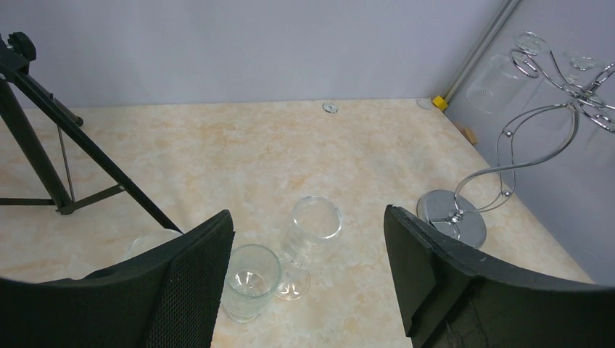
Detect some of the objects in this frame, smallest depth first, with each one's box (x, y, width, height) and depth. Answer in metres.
- black tripod: [0, 32, 180, 199], 0.282 m
- small silver ring: [575, 95, 31, 14], 0.423 m
- clear drinking glass: [221, 244, 60, 79], 0.430 m
- small brown block: [453, 123, 25, 22], 0.933 m

